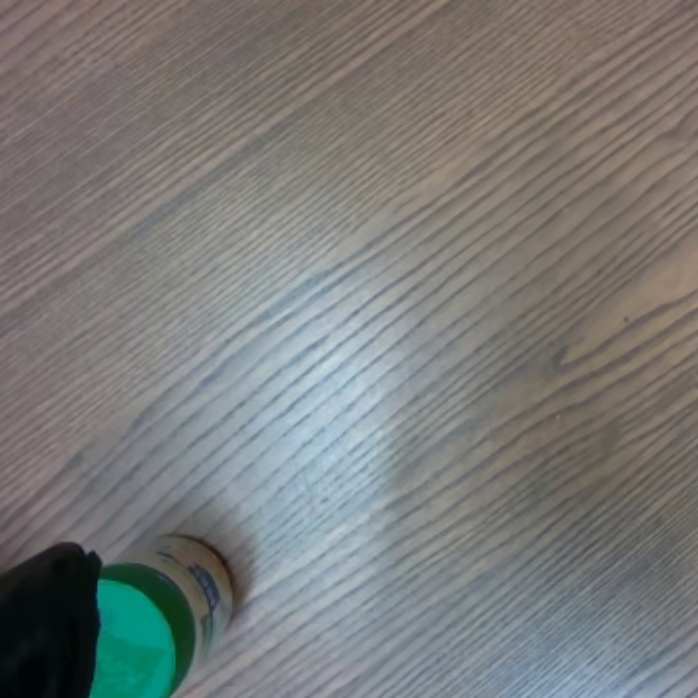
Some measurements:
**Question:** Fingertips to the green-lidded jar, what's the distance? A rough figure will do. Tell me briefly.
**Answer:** The fingertips are 23cm from the green-lidded jar.

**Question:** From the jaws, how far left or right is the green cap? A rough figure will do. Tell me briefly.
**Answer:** It's 12cm to the left.

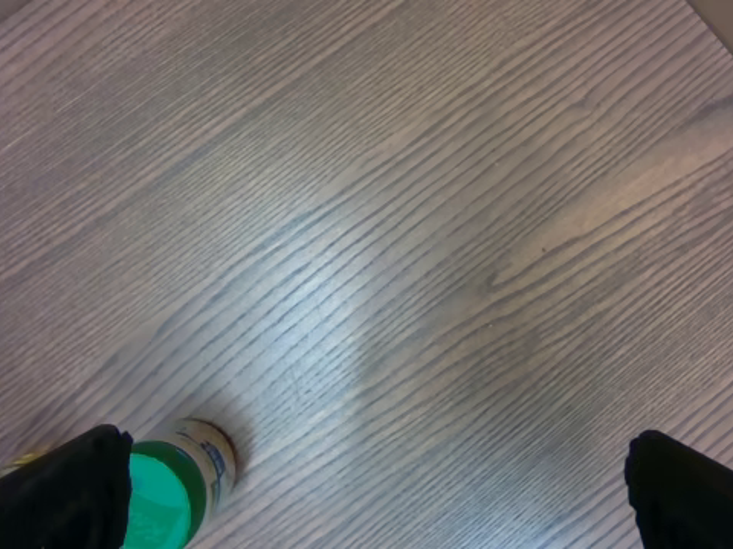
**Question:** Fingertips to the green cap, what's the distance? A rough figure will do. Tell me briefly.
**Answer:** The fingertips are 23cm from the green cap.

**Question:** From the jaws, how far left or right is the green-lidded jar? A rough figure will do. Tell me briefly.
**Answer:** It's 12cm to the left.

